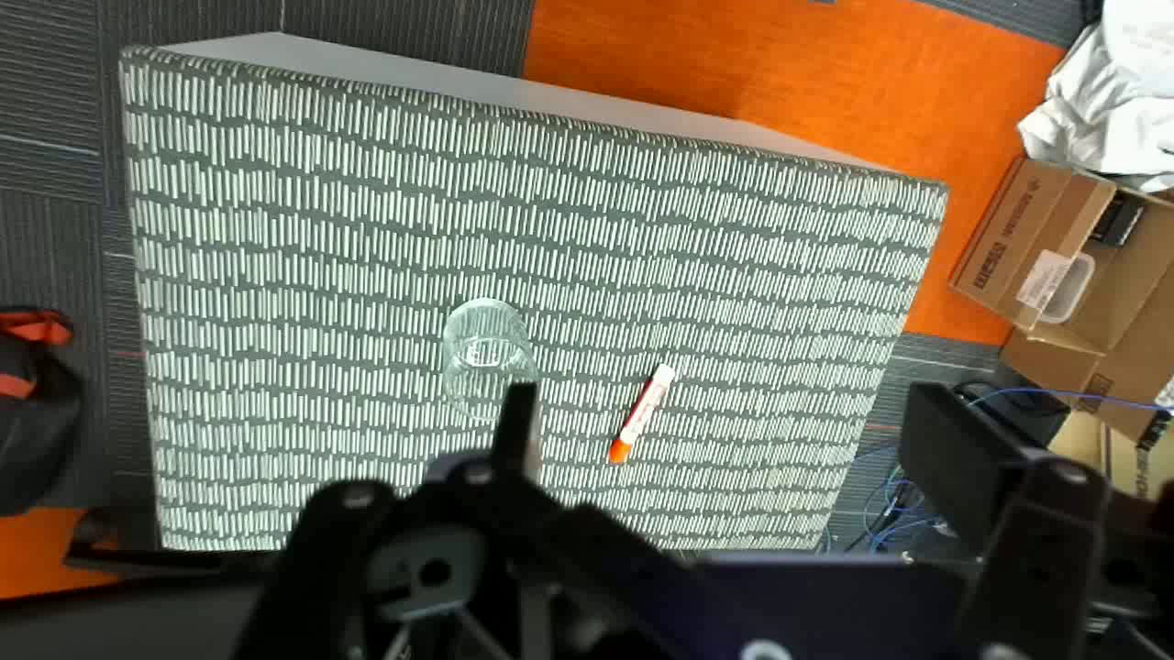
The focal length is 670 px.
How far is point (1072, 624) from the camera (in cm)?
7.4
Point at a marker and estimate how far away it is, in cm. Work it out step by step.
Pixel: (643, 410)
Edges: (611, 463), (669, 366)
Span in the image = √((669 − 611)² + (463 − 366)²) = 113 px
Real span ≈ 12.2 cm
Distance from the camera = focal length × real span / span in the image = 670 × 12.2 / 113 = 72.3 cm
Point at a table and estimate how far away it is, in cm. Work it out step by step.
Pixel: (588, 274)
Edges: (136, 290), (915, 292)
Span in the image = √((915 − 136)² + (292 − 290)²) = 779 px
Real span ≈ 74.2 cm
Distance from the camera = focal length × real span / span in the image = 670 × 74.2 / 779 = 63.8 cm
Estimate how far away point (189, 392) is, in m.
0.618
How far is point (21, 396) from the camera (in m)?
1.037
